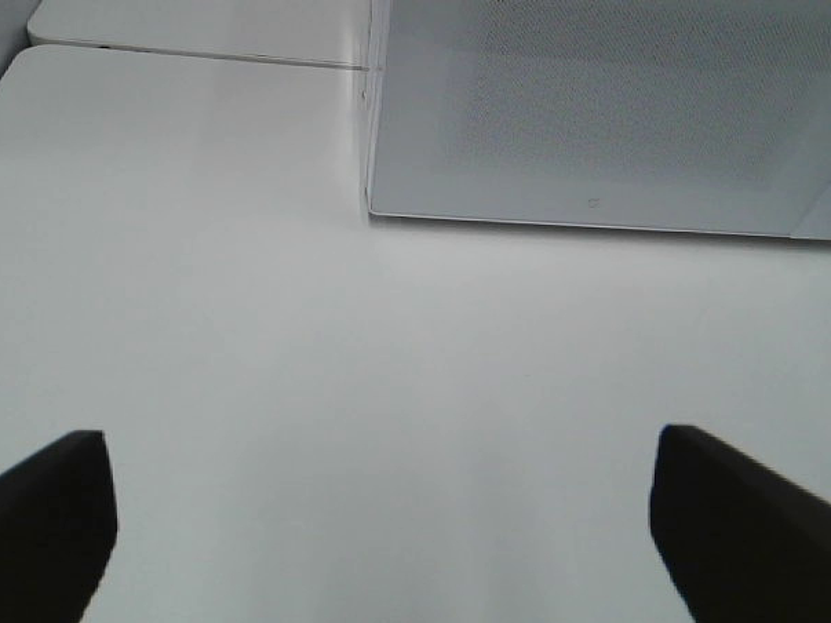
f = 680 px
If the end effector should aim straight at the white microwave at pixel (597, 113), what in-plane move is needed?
0.146 m to the right; 0.027 m up
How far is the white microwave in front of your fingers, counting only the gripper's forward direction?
~0.370 m
